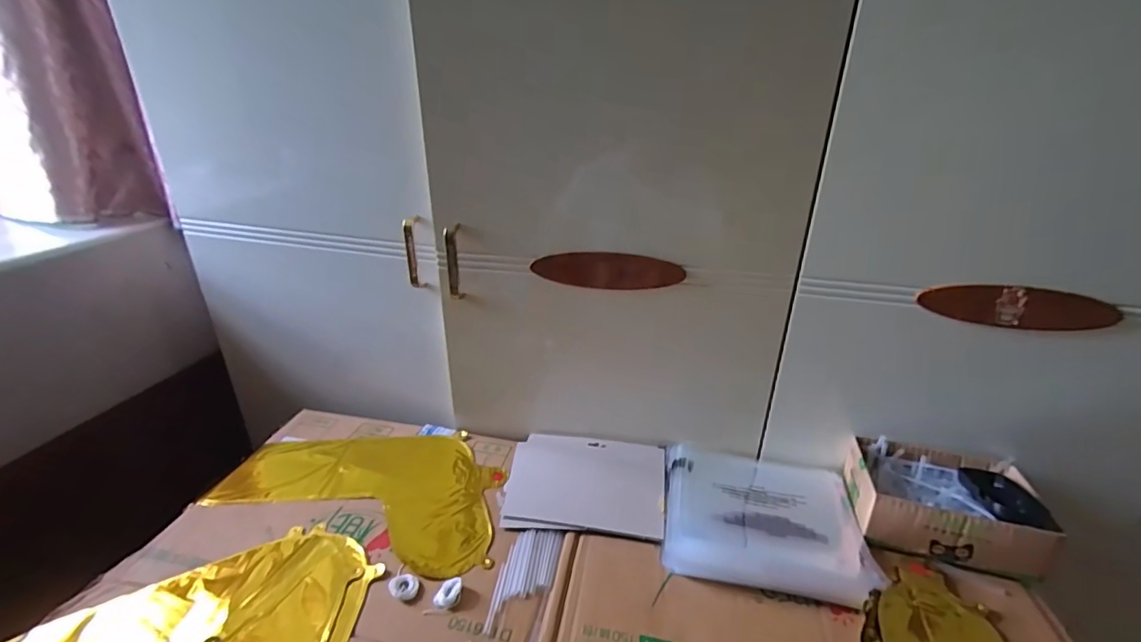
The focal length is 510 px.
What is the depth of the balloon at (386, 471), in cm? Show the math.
Edge pixels: (225, 477), (489, 564)
Actual span ~ 37.5 cm
Span in the image = sqrt((489 - 225)**2 + (564 - 477)**2) = 278 px
Depth = focal length * actual span / span in the image = 510 * 37.5 / 278 = 68.8 cm
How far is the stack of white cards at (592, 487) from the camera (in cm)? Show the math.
Edge pixels: (504, 484), (664, 498)
Actual span ~ 21.7 cm
Span in the image = sqrt((664 - 504)**2 + (498 - 484)**2) = 161 px
Depth = focal length * actual span / span in the image = 510 * 21.7 / 161 = 68.7 cm
